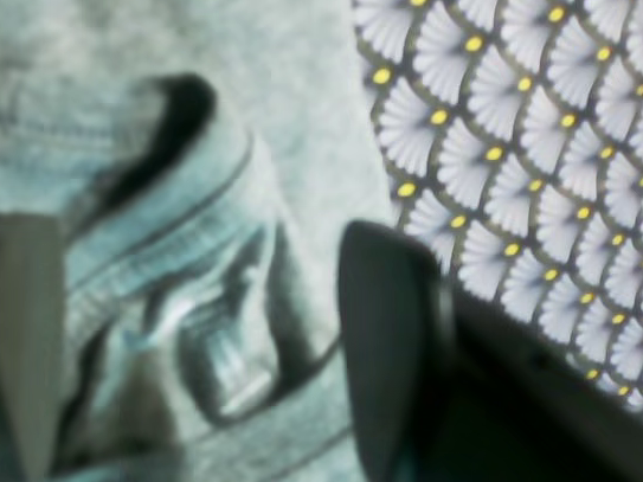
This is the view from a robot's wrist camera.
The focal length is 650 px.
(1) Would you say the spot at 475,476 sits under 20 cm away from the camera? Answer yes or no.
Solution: Yes
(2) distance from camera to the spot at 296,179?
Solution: 16.5 cm
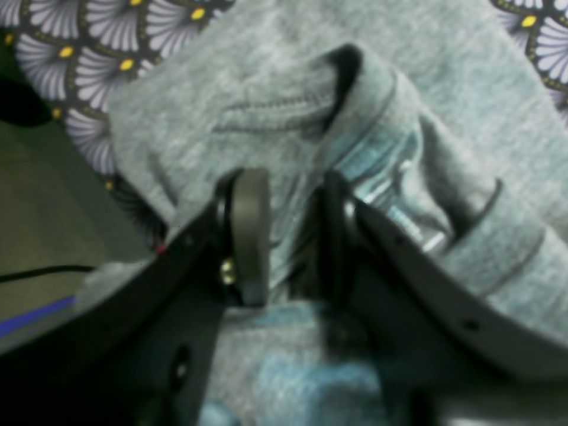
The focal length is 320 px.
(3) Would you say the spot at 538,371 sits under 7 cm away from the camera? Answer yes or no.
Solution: Yes
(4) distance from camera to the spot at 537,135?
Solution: 11.4 cm
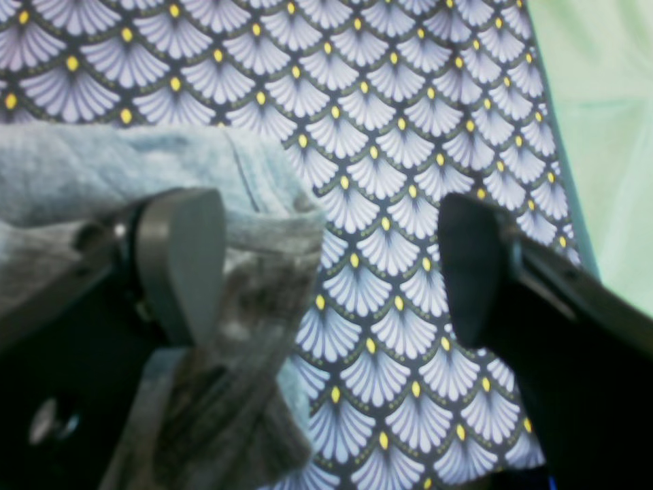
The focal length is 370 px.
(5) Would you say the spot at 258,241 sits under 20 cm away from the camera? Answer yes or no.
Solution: Yes
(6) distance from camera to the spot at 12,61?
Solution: 14.7 cm
